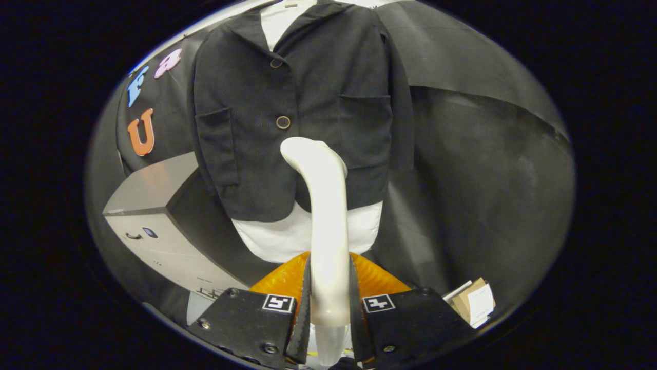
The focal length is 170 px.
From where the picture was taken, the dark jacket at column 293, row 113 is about 23 cm away.
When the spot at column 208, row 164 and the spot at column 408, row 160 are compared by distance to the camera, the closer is the spot at column 208, row 164.
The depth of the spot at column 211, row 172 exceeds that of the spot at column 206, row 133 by 4 cm.
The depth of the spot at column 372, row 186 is 32 cm.
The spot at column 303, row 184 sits 30 cm from the camera.
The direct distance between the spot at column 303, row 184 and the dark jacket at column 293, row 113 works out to 14 cm.
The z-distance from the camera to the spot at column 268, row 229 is 33 cm.
